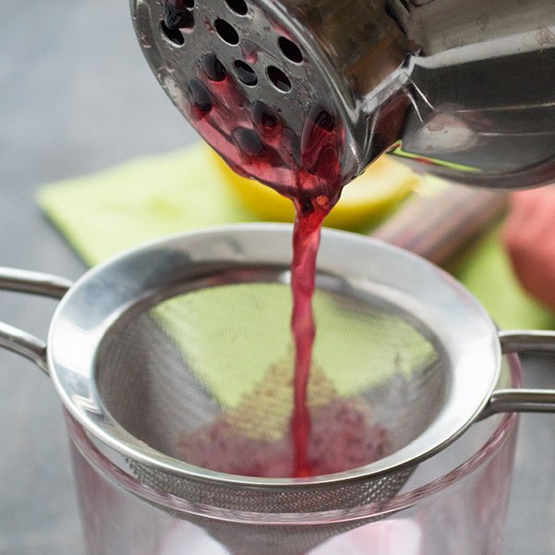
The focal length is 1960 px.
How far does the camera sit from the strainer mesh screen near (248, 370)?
0.427 m

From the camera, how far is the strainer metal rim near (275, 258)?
0.416 m

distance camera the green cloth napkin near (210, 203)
0.581 m

